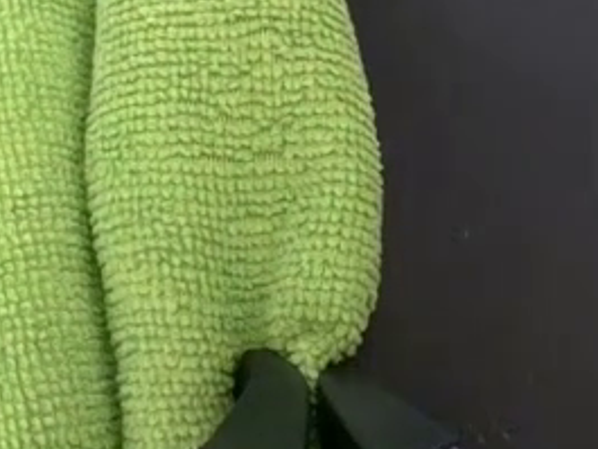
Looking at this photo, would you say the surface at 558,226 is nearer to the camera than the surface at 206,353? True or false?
false
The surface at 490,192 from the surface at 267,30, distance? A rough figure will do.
4 centimetres
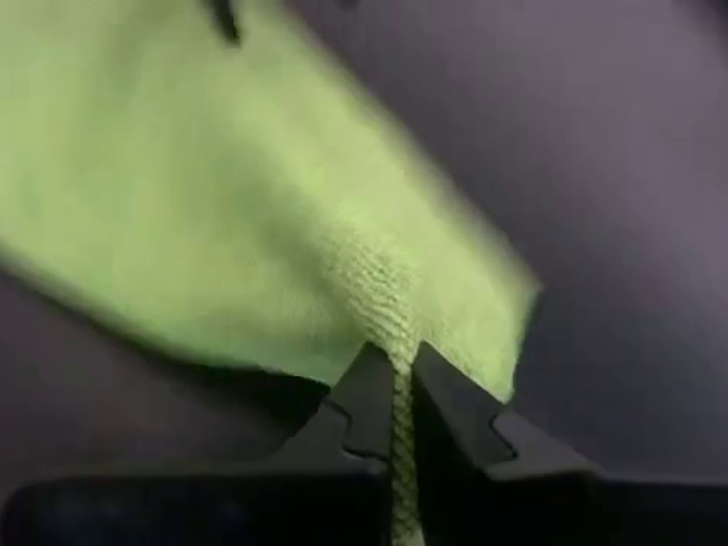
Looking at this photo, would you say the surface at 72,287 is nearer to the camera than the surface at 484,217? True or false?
true
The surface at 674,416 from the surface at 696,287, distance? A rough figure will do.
7 centimetres
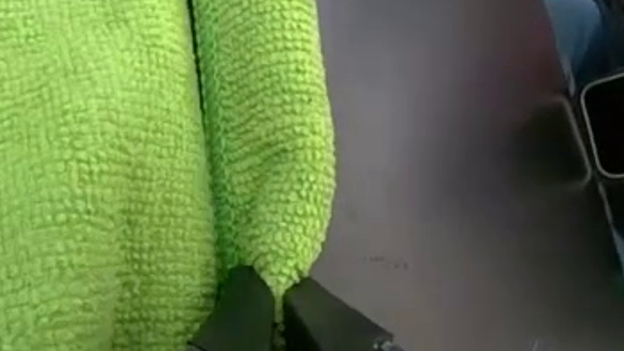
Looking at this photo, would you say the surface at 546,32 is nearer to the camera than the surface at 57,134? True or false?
false
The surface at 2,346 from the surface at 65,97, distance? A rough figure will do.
5 centimetres
